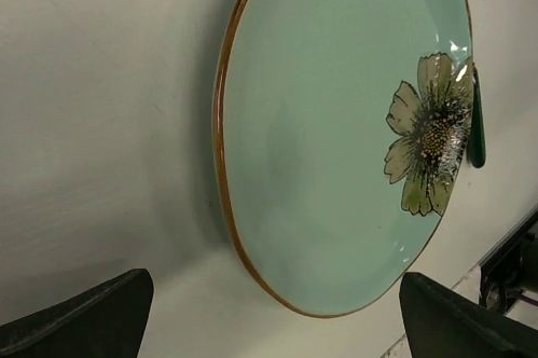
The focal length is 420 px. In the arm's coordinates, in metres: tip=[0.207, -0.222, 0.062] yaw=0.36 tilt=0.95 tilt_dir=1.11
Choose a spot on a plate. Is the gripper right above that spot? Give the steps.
Plate: pixel (344, 95)
Going straight down, the gripper lands at: (203, 250)
Gap right in the image ≈ 0.086 m
Gap up in the image ≈ 0.065 m
Image right, in the arm's axes = (cos(yaw), sin(yaw)) = (cos(0.36), sin(0.36)) = (0.936, 0.352)
Image up, in the arm's axes = (-sin(yaw), cos(yaw)) = (-0.352, 0.936)
Move = gap right · image right + gap up · image up = 0.086 · (0.936, 0.352) + 0.065 · (-0.352, 0.936) = (0.058, 0.091) m
Goal = tip + move = (0.207, -0.222) + (0.058, 0.091) = (0.265, -0.131) m
Distance to move = √(0.058² + 0.091²) = 0.108 m
Lined up (within 0.02 m)? 0.108 ≥ 0.02, so no
